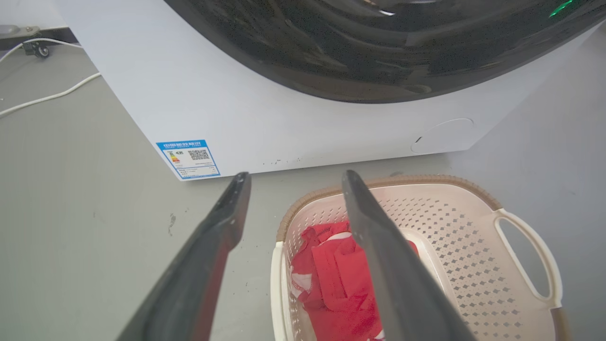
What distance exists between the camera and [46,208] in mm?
430

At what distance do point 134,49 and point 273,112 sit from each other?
16.7 cm

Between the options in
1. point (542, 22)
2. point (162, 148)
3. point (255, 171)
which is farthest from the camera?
point (255, 171)

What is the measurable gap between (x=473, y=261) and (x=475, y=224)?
0.186 ft

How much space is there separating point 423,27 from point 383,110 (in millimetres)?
136

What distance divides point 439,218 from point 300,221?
0.764 ft

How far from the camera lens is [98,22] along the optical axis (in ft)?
0.642

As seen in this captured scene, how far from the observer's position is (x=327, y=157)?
450 millimetres

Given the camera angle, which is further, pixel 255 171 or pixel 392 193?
pixel 255 171

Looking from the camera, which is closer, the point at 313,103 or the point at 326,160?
the point at 313,103

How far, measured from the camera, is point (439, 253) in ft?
1.292

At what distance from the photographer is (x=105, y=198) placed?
449 millimetres

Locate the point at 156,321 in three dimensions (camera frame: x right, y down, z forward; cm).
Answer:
(-3.4, 3.7, 5.2)

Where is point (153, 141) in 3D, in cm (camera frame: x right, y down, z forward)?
(-21.7, -3.3, 33.5)

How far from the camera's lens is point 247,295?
14.50 inches

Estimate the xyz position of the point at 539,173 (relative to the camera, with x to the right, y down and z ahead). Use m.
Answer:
(0.563, 0.023, 0.526)

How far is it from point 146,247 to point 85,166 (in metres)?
0.254

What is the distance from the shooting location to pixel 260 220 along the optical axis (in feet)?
1.433

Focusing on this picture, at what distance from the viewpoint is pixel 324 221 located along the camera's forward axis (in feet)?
1.210

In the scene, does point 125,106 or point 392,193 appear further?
point 392,193

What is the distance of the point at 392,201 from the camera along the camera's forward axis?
0.358 m

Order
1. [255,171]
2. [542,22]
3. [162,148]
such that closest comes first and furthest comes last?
[542,22] → [162,148] → [255,171]

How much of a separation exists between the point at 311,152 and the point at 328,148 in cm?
3.3
